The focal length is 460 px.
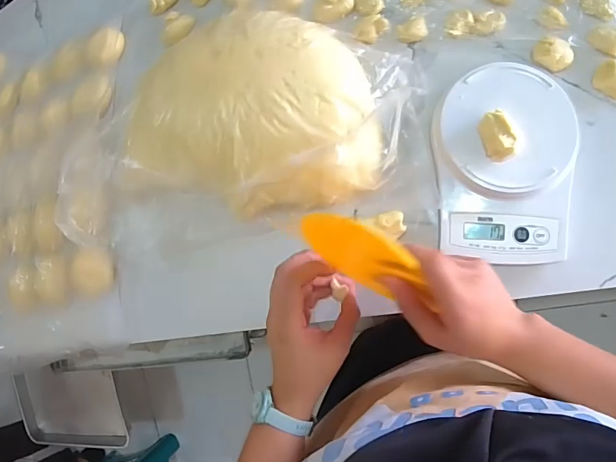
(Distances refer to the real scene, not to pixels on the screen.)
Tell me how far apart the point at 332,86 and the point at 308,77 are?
2.4 centimetres

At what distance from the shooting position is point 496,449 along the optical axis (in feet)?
0.589

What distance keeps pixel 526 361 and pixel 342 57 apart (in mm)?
320

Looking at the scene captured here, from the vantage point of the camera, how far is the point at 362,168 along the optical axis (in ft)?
1.270

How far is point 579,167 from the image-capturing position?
0.392m

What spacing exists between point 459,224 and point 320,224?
0.501 ft

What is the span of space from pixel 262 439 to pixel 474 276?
0.229 meters

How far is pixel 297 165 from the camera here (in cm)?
41.1

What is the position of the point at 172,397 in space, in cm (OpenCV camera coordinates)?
(-45.4, 49.0, 134.6)

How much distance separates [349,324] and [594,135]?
0.991ft

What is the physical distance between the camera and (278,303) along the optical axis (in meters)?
0.376

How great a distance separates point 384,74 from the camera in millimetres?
423

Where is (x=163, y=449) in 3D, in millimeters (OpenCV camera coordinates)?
(-502, 646, 1295)

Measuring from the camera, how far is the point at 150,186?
45.9 centimetres

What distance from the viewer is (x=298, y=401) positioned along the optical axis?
1.235 feet

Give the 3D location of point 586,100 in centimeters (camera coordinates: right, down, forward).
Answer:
(26.8, -14.4, 39.0)

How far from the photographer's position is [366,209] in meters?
0.445
